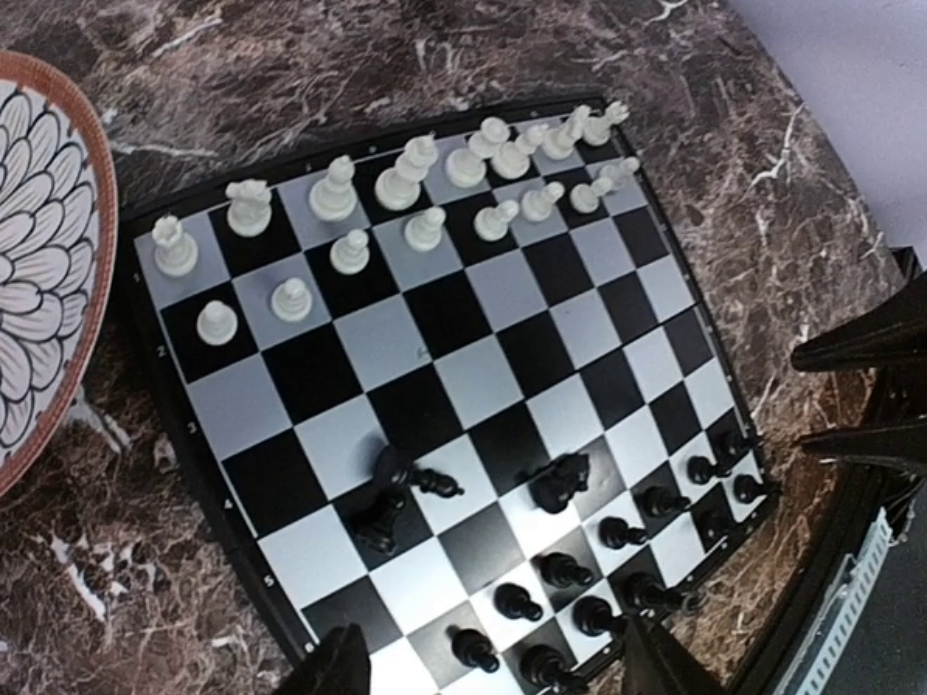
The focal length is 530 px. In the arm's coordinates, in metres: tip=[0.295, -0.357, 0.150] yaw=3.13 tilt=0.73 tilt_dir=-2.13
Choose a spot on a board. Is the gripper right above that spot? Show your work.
Board: pixel (491, 359)
Spot straight below the gripper: (368, 558)
Error right in the picture ≈ 0.053 m
Error up in the picture ≈ 0.083 m
Picture right, in the arm's axes = (cos(yaw), sin(yaw)) = (cos(3.13), sin(3.13)) = (-1.000, 0.012)
Picture up, in the arm's axes = (-sin(yaw), cos(yaw)) = (-0.012, -1.000)
Move = error right · picture right + error up · picture up = 0.053 · (-1.000, 0.012) + 0.083 · (-0.012, -1.000) = (-0.054, -0.082) m
Goal = tip + move = (0.295, -0.357) + (-0.054, -0.082) = (0.241, -0.439) m
Length of the move = √((-0.054)² + (-0.082)²) = 0.098 m
Lined up (within 0.02 m)? 0.098 ≥ 0.02, so no
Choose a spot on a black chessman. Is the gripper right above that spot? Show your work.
Black chessman: pixel (392, 473)
Spot straight below the gripper: (368, 558)
Error right in the picture ≈ 0.007 m
Error up in the picture ≈ 0.034 m
Picture right, in the arm's axes = (cos(yaw), sin(yaw)) = (cos(3.13), sin(3.13)) = (-1.000, 0.012)
Picture up, in the arm's axes = (-sin(yaw), cos(yaw)) = (-0.012, -1.000)
Move = error right · picture right + error up · picture up = 0.007 · (-1.000, 0.012) + 0.034 · (-0.012, -1.000) = (-0.007, -0.034) m
Goal = tip + move = (0.295, -0.357) + (-0.007, -0.034) = (0.288, -0.391) m
Length of the move = √((-0.007)² + (-0.034)²) = 0.035 m
Lined up (within 0.02 m)? 0.035 ≥ 0.02, so no
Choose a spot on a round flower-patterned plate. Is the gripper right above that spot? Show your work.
Round flower-patterned plate: pixel (56, 171)
Spot straight below the gripper: (368, 558)
Error right in the picture ≈ -0.148 m
Error up in the picture ≈ 0.150 m
Picture right, in the arm's axes = (cos(yaw), sin(yaw)) = (cos(3.13), sin(3.13)) = (-1.000, 0.012)
Picture up, in the arm's axes = (-sin(yaw), cos(yaw)) = (-0.012, -1.000)
Move = error right · picture right + error up · picture up = -0.148 · (-1.000, 0.012) + 0.150 · (-0.012, -1.000) = (0.146, -0.152) m
Goal = tip + move = (0.295, -0.357) + (0.146, -0.152) = (0.441, -0.509) m
Length of the move = √(0.146² + (-0.152)²) = 0.211 m
Lined up (within 0.02 m)? 0.211 ≥ 0.02, so no
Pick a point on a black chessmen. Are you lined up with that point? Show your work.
Black chessmen: pixel (561, 571)
Spot straight below the gripper: (368, 558)
Error right in the picture ≈ 0.082 m
Error up in the picture ≈ -0.011 m
Picture right, in the arm's axes = (cos(yaw), sin(yaw)) = (cos(3.13), sin(3.13)) = (-1.000, 0.012)
Picture up, in the arm's axes = (-sin(yaw), cos(yaw)) = (-0.012, -1.000)
Move = error right · picture right + error up · picture up = 0.082 · (-1.000, 0.012) + (-0.011) · (-0.012, -1.000) = (-0.082, 0.012) m
Goal = tip + move = (0.295, -0.357) + (-0.082, 0.012) = (0.213, -0.345) m
Length of the move = √((-0.082)² + 0.012²) = 0.083 m
Lined up (within 0.02 m)? 0.083 ≥ 0.02, so no
